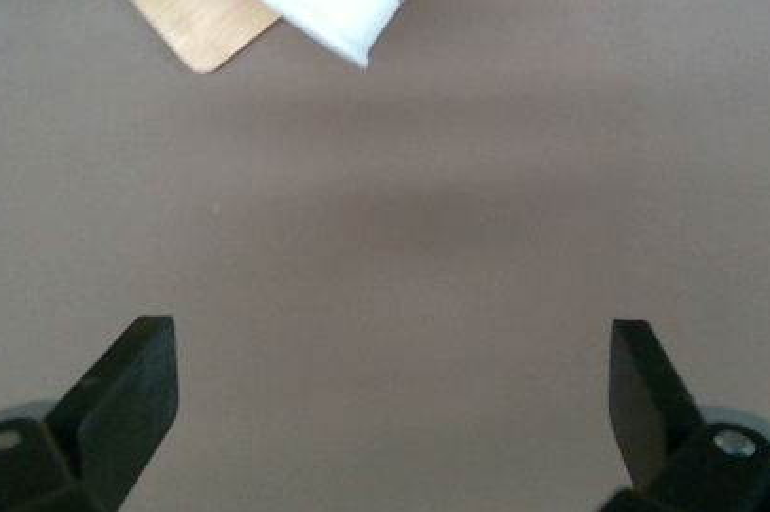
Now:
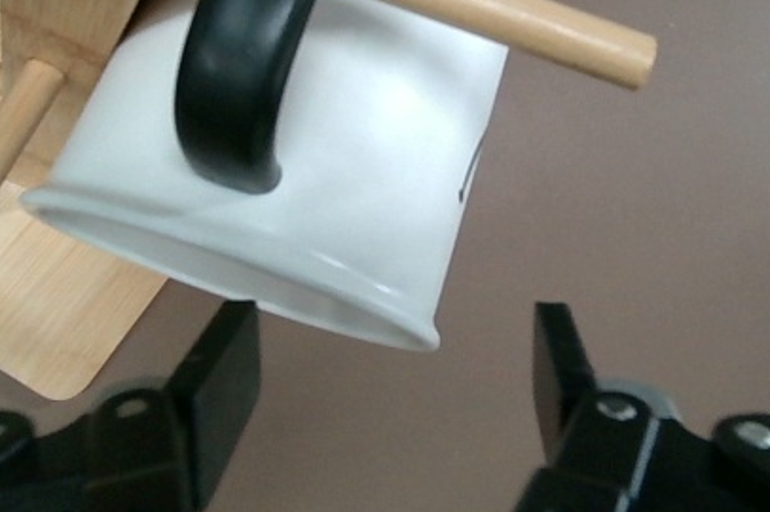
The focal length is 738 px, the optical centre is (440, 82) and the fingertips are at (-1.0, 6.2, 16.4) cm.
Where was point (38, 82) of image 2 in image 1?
out of view
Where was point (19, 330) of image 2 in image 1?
[179, 14]
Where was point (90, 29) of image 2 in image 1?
out of view
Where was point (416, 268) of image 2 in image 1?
[338, 6]
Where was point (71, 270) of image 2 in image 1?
out of view
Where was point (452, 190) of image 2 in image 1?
out of view
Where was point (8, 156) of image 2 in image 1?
out of view
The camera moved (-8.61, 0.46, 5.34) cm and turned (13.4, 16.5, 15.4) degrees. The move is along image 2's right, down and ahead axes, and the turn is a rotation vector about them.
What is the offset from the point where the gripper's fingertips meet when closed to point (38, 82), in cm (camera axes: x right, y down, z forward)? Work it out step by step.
In image 1: out of view, so can't triangulate
Depth by eye ≈ 17.5 cm
Right of the camera = (x - centre x) × depth / focal length = (38 - 440) × 17.5 / 738 = -9.5 cm
Down from the camera = (y - centre y) × depth / focal length = (82 - 82) × 17.5 / 738 = 0.0 cm
Offset = (right, down, depth) - fingertips = (-9.5, 0.0, 17.5) - (-1.0, 6.2, 16.4) = (-8.5, -6.2, 1.1) cm
Would the fingertips close on that exact spot? no
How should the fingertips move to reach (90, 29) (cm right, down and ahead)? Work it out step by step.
In image 1: out of view, so can't triangulate
Depth by eye ≈ 15.0 cm
Right of the camera = (x - centre x) × depth / focal length = (90 - 440) × 15.0 / 738 = -7.1 cm
Down from the camera = (y - centre y) × depth / focal length = (29 - 82) × 15.0 / 738 = -1.1 cm
Offset = (right, down, depth) - fingertips = (-7.1, -1.1, 15.0) - (-1.0, 6.2, 16.4) = (-6.1, -7.3, -1.4) cm
Would the fingertips close on that exact spot? no
